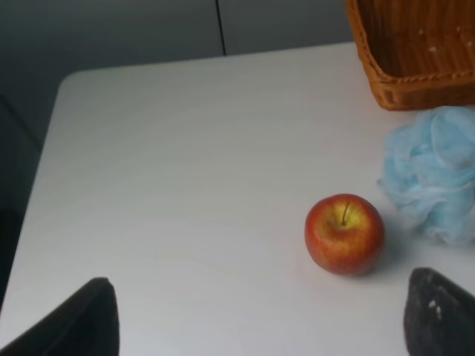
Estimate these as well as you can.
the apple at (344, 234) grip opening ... 7.4 centimeters
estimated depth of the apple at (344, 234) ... 42.6 centimeters
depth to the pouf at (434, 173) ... 42.7 centimeters
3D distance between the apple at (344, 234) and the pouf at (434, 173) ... 10.2 centimeters
